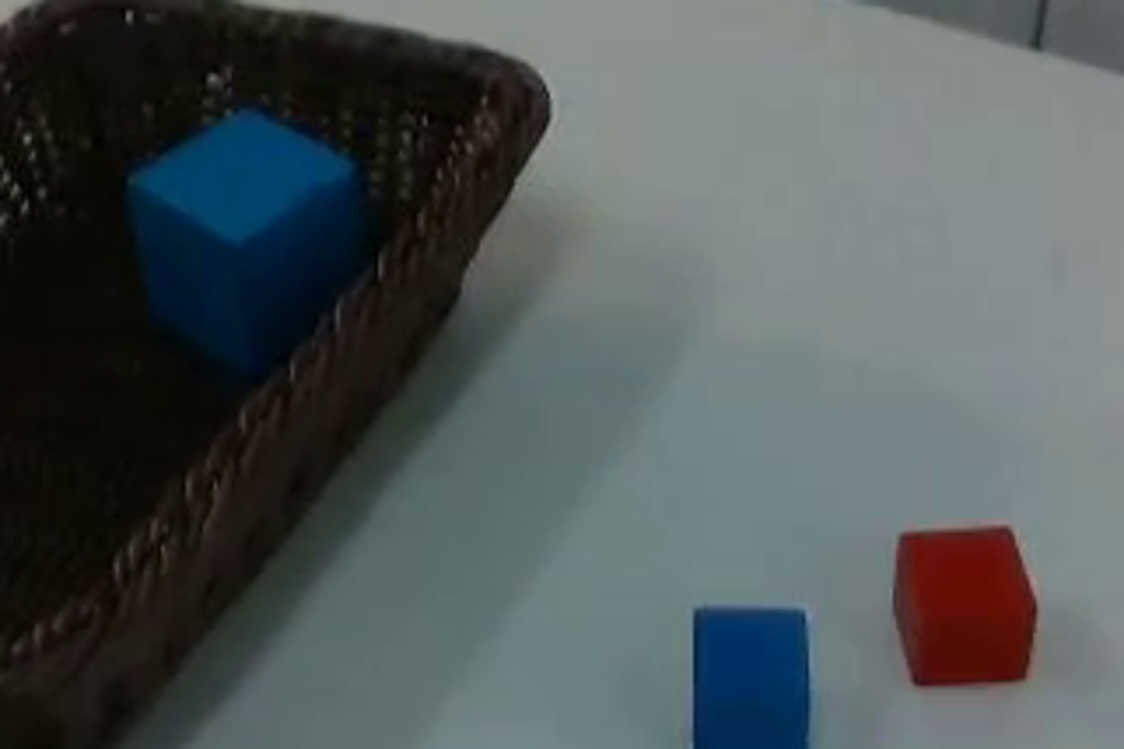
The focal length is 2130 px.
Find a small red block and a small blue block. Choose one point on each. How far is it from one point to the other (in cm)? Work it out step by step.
Small red block: pixel (968, 610), depth ≈ 53.5 cm
Small blue block: pixel (747, 652), depth ≈ 52.7 cm
Gap in the image plane ≈ 5.7 cm
Depth gap = 53.5 - 52.7 = 0.8 cm
Total distance = √(gap in the image plane² + depth gap²) = √(5.7² + 0.8²) = 5.8 cm
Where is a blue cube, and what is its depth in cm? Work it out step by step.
Pixel: (250, 222)
Edge pixels: (162, 324), (316, 142)
Apparent size = √((316 - 162)² + (324 - 142)²) = 238 px
Physical size ≈ 7.2 cm
Depth = focal length · physical size / apparent size = 2130 · 7.2 / 238 = 64.4 cm
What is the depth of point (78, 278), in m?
0.690
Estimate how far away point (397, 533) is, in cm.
61.1
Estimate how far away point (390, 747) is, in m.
0.553
